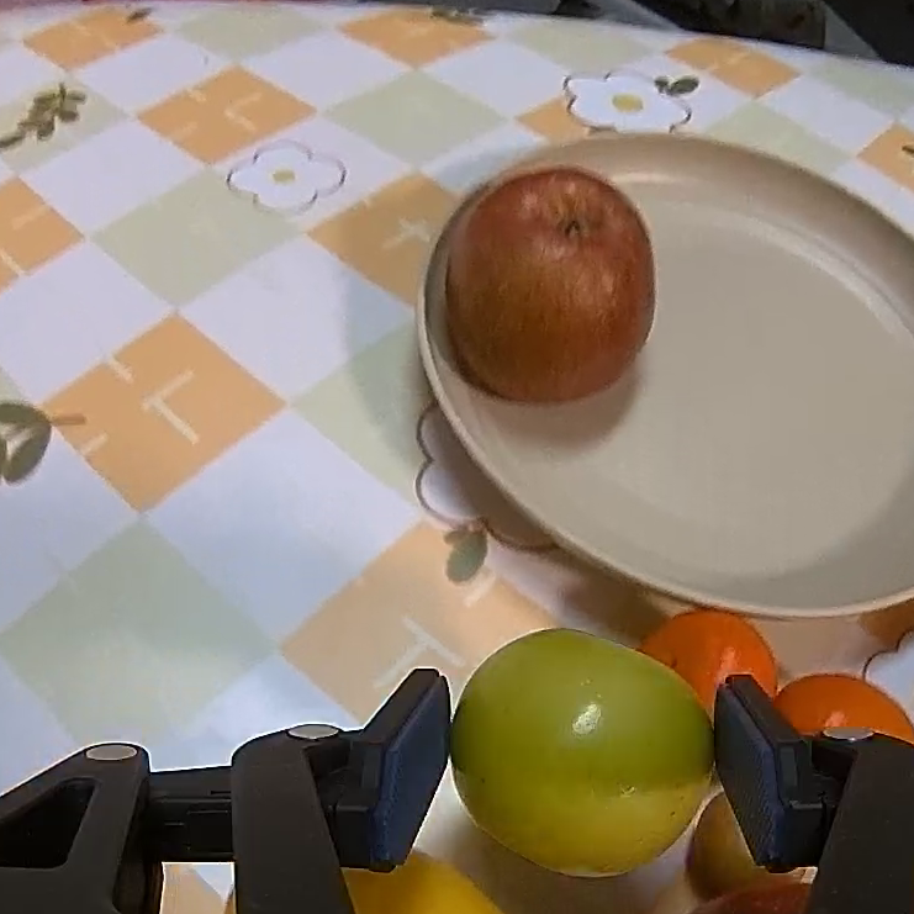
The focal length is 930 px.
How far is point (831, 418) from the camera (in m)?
0.294
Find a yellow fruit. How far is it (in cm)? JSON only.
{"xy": [412, 913], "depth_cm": 14.3}
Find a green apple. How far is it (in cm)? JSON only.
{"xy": [581, 749], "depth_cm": 13.8}
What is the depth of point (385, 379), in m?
0.274
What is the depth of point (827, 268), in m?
0.332
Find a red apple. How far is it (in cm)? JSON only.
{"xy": [550, 299], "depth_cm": 23.7}
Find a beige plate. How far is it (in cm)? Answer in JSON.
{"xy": [794, 494], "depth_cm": 27.4}
